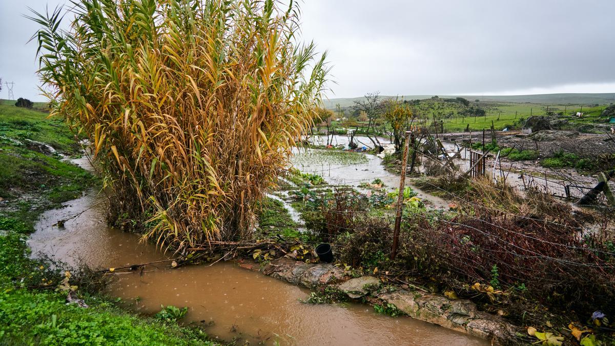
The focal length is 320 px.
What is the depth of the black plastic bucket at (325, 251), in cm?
508.6
